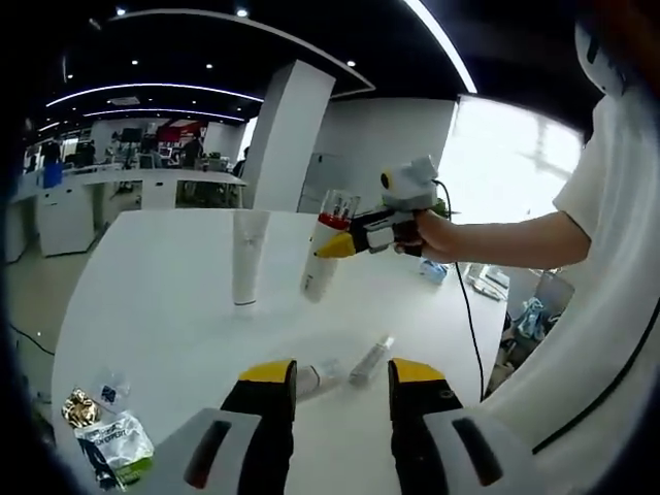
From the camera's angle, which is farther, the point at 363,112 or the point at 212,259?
the point at 363,112

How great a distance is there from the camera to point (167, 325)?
25.6 cm

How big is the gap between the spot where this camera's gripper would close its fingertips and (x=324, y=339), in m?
0.249

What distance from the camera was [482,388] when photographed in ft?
0.980

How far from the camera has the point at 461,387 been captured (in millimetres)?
305

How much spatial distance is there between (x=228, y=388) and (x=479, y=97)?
3164 mm

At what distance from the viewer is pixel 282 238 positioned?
0.765 m

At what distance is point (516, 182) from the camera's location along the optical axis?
5.337 ft

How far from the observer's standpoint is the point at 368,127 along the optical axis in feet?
9.214

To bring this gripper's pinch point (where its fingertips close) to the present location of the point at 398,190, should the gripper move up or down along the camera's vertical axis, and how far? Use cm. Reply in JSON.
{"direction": "up", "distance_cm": 14.4}

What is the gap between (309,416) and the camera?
215mm

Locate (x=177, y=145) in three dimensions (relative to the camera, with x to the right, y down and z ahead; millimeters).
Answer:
(-3374, -2395, 3134)

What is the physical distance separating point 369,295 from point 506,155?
94.64 inches

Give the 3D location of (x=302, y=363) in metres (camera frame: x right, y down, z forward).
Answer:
(-0.055, 0.152, 0.295)

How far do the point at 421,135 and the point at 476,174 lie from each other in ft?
2.889

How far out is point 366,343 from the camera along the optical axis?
0.376 meters

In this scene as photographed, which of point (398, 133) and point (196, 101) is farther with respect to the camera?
point (196, 101)

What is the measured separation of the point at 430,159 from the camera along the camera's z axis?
0.835ft

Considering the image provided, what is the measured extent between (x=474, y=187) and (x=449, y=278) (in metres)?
1.743

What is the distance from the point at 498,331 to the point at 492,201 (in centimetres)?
194.2

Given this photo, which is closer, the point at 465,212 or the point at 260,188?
the point at 465,212

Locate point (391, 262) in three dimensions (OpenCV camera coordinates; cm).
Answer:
(20.8, 0.7, 86.1)

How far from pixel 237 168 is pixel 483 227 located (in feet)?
14.354

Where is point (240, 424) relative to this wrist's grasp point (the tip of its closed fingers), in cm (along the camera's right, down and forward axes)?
(-3.0, 0.3, -7.3)

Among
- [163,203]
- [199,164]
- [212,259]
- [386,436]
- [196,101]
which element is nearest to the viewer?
[386,436]

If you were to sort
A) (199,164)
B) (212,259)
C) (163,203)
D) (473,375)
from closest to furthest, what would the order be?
(473,375) → (212,259) → (163,203) → (199,164)

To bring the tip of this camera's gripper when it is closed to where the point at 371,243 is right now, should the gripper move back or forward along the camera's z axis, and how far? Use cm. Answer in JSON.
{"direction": "forward", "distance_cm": 14.4}
